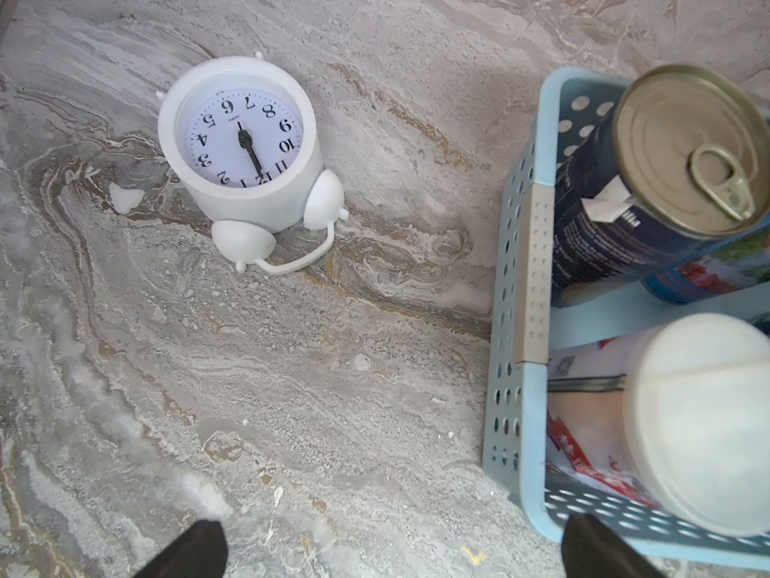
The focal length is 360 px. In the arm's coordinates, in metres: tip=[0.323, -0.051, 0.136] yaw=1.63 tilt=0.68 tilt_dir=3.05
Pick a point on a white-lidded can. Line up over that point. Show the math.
White-lidded can: pixel (683, 419)
Where the gripper would land: (369, 459)
Error right in the picture ≈ 0.092 m
Error up in the picture ≈ 0.026 m
Picture right, in the arm's axes = (cos(yaw), sin(yaw)) = (cos(1.63), sin(1.63)) = (-0.059, 0.998)
Picture up, in the arm's axes = (-sin(yaw), cos(yaw)) = (-0.998, -0.059)
Move = error right × picture right + error up × picture up = 0.092 × (-0.059, 0.998) + 0.026 × (-0.998, -0.059) = (-0.031, 0.090) m
Target = tip + move = (0.323, -0.051) + (-0.031, 0.090) = (0.292, 0.039) m
Length of the move = √((-0.031)² + 0.090²) = 0.095 m
Already lined up (within 0.02 m)? 0.095 ≥ 0.02, so no
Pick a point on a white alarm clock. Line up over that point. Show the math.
White alarm clock: pixel (237, 129)
Where the gripper would land: (369, 459)
Error right in the picture ≈ -0.082 m
Error up in the picture ≈ 0.180 m
Picture right, in the arm's axes = (cos(yaw), sin(yaw)) = (cos(1.63), sin(1.63)) = (-0.059, 0.998)
Picture up, in the arm's axes = (-sin(yaw), cos(yaw)) = (-0.998, -0.059)
Move = error right × picture right + error up × picture up = -0.082 × (-0.059, 0.998) + 0.180 × (-0.998, -0.059) = (-0.175, -0.092) m
Target = tip + move = (0.323, -0.051) + (-0.175, -0.092) = (0.148, -0.143) m
Length of the move = √((-0.175)² + (-0.092)²) = 0.198 m
Already lined up (within 0.02 m)? 0.198 ≥ 0.02, so no
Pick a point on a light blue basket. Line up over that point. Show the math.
Light blue basket: pixel (533, 327)
Where the gripper would land: (369, 459)
Error right in the picture ≈ 0.066 m
Error up in the picture ≈ 0.060 m
Picture right, in the arm's axes = (cos(yaw), sin(yaw)) = (cos(1.63), sin(1.63)) = (-0.059, 0.998)
Picture up, in the arm's axes = (-sin(yaw), cos(yaw)) = (-0.998, -0.059)
Move = error right × picture right + error up × picture up = 0.066 × (-0.059, 0.998) + 0.060 × (-0.998, -0.059) = (-0.064, 0.062) m
Target = tip + move = (0.323, -0.051) + (-0.064, 0.062) = (0.259, 0.011) m
Length of the move = √((-0.064)² + 0.062²) = 0.089 m
Already lined up (within 0.02 m)? 0.089 ≥ 0.02, so no
